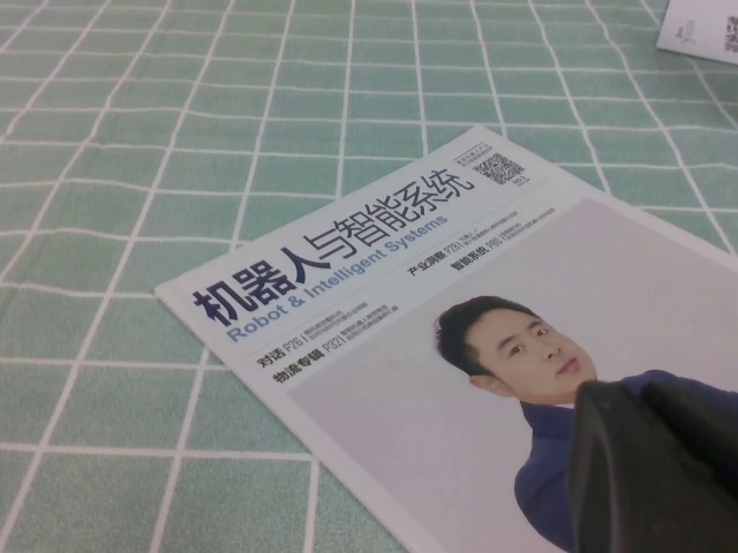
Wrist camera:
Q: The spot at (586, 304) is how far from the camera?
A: The z-distance from the camera to the spot at (586, 304) is 31.2 centimeters.
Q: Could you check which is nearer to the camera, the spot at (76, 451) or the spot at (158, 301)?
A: Between the spot at (76, 451) and the spot at (158, 301), the one that comes first in depth is the spot at (76, 451).
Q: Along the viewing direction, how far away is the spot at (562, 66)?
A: The distance from the camera to the spot at (562, 66) comes out to 50.3 centimeters.
